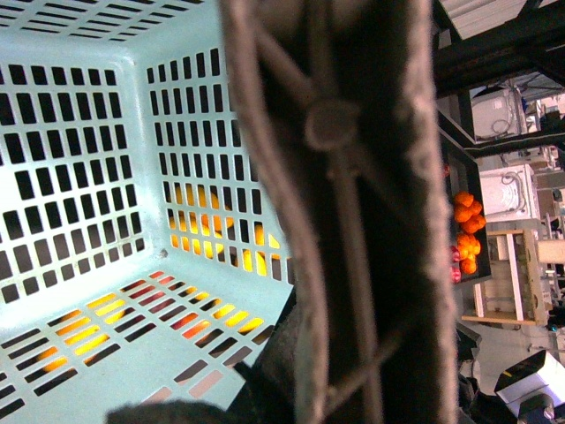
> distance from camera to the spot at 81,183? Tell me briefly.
The range from the camera to the spot at 81,183 is 11 in.
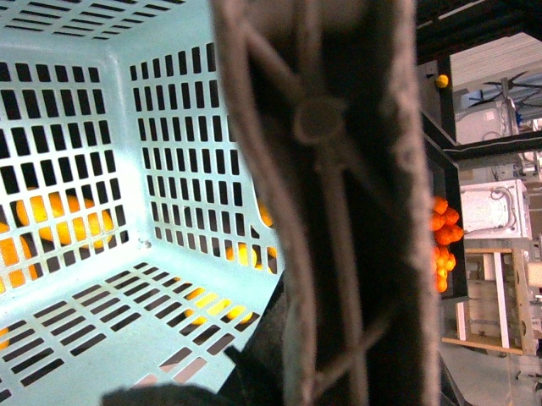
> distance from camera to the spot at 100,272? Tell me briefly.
The range from the camera to the spot at 100,272 is 13 in.
